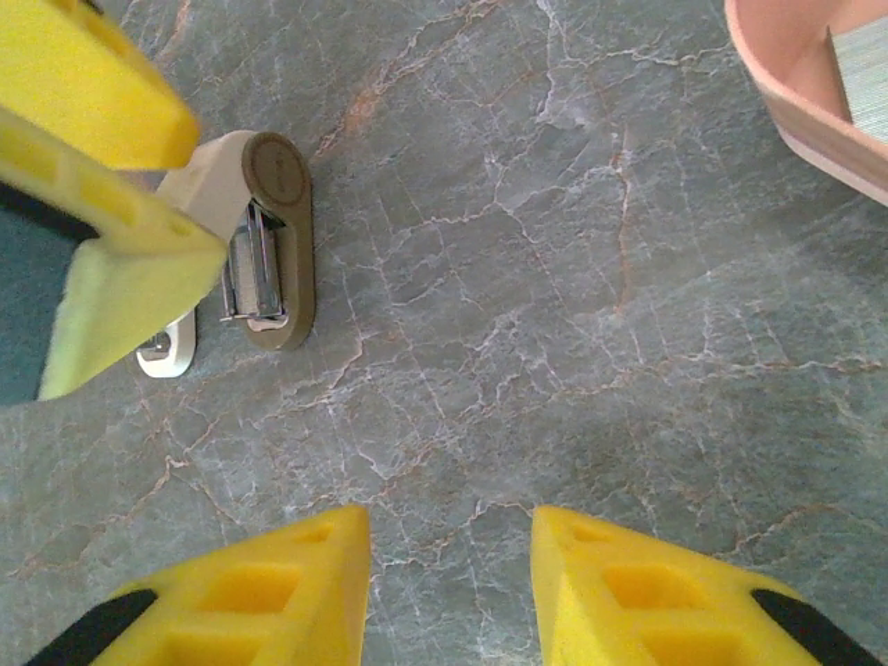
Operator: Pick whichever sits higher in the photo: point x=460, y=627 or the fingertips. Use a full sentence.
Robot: The fingertips are higher in the photo.
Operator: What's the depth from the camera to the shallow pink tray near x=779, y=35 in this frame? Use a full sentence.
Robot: The shallow pink tray sits 95 millimeters from the camera.
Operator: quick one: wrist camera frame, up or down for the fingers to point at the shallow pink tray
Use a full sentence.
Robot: Judging by the wrist camera, the tool tip reaches alignment with the shallow pink tray by moving up.
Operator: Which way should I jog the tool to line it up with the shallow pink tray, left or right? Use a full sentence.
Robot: The side of the gripper that the shallow pink tray is on is the right.
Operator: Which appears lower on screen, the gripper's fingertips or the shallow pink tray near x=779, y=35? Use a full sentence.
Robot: The gripper's fingertips are lower in the picture.
